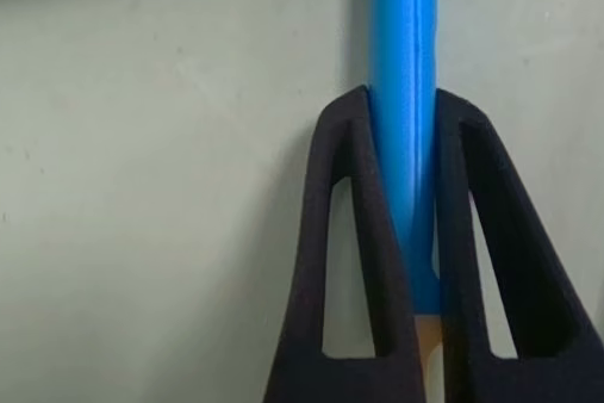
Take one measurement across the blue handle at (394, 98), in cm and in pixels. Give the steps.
True size: about 1.0 cm
Endpoints: (371, 99), (435, 98)
Size in pixels = sqrt((435 - 371)^2 + (99 - 98)^2) = 64 px
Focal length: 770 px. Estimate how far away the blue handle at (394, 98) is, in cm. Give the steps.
Depth = focal length * true size / size in pixels = 770 * 1.0 / 64 = 12.0 cm
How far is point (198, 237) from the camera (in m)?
0.141
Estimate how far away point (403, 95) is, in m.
0.119
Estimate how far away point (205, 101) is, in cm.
14.3
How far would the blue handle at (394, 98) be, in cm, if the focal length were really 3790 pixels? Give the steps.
Depth = focal length * true size / size in pixels = 3790 * 1.0 / 64 = 59.2 cm
